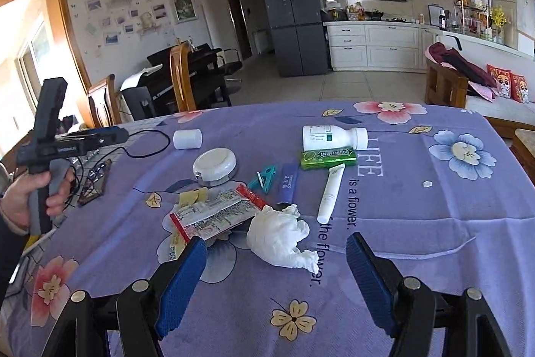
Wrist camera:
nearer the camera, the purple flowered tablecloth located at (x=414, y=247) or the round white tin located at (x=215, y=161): purple flowered tablecloth
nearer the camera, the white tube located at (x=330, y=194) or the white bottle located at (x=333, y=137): white tube
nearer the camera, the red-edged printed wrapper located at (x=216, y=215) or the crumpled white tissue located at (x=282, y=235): crumpled white tissue
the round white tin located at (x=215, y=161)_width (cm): 7
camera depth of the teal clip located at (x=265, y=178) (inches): 13
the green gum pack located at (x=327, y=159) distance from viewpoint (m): 0.32
